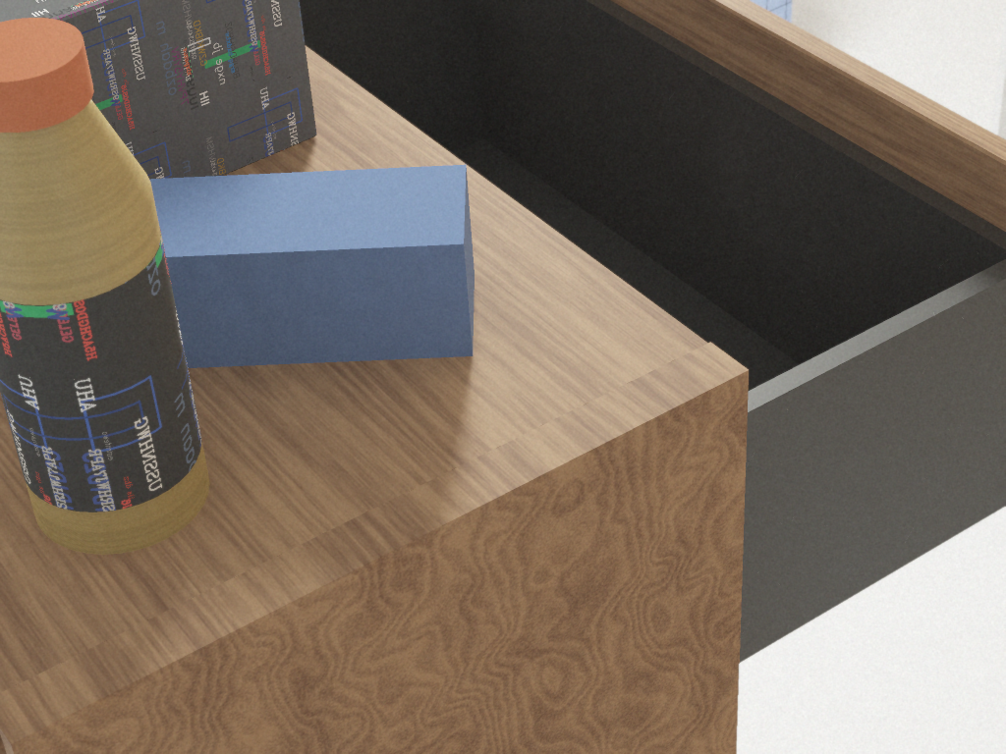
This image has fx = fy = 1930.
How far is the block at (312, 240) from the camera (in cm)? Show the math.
Real size ≈ 5.7 cm
Edge pixels: (309, 172), (318, 362)
Apparent size = sqrt((318 - 309)^2 + (362 - 172)^2) = 190 px
Distance from the camera = focal length * real size / apparent size = 1930 * 5.7 / 190 = 57.9 cm
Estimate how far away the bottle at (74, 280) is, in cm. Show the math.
Real size ≈ 14.1 cm
Edge pixels: (22, 18), (128, 551)
Apparent size = sqrt((128 - 22)^2 + (551 - 18)^2) = 543 px
Distance from the camera = focal length * real size / apparent size = 1930 * 14.1 / 543 = 50.1 cm
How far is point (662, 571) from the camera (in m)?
0.576
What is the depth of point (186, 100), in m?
0.624
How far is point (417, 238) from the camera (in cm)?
54.3
